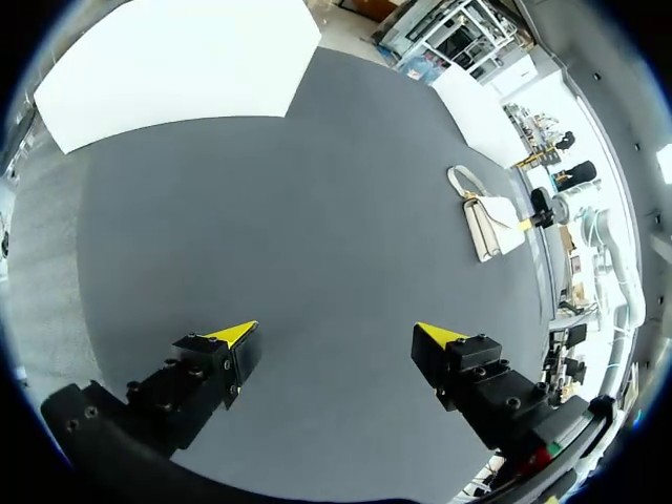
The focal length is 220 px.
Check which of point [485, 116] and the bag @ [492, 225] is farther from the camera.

point [485, 116]

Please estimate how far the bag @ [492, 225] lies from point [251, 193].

approximately 457 mm

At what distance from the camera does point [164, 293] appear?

approximately 172 mm

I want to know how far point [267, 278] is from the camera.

approximately 224 mm

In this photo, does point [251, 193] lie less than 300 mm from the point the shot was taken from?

yep

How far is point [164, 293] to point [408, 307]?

approximately 305 mm

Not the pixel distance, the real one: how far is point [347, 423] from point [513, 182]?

approximately 1135 mm

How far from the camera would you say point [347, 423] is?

approximately 216 mm

